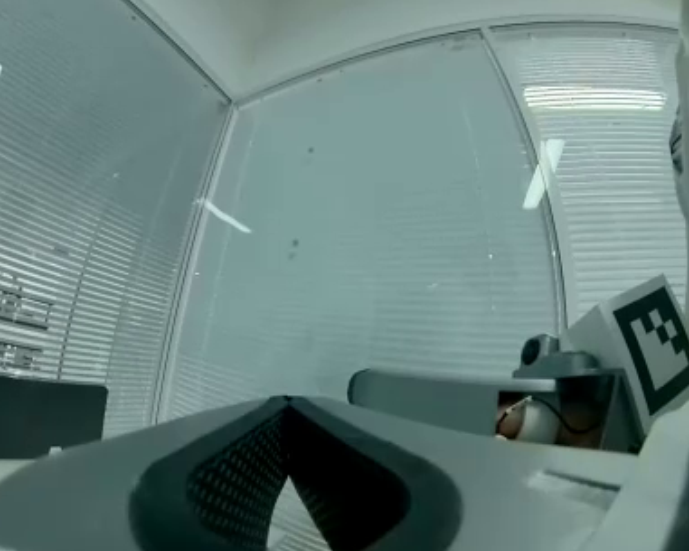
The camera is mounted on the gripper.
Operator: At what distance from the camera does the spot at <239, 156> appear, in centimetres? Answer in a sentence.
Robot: Along the camera's viewing axis, the spot at <239, 156> is 96.3 centimetres out.
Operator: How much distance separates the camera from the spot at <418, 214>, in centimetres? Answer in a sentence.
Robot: From the lens, the spot at <418, 214> is about 70.1 centimetres away.
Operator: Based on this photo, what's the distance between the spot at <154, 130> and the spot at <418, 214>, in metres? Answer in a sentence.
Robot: The actual distance between the spot at <154, 130> and the spot at <418, 214> is close to 0.885 metres.
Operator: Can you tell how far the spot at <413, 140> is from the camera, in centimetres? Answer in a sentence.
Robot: The z-distance from the camera to the spot at <413, 140> is 75.2 centimetres.
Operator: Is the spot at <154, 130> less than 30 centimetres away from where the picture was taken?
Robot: nope
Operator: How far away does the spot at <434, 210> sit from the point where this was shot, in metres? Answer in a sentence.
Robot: The camera sees the spot at <434, 210> at a depth of 0.691 metres.
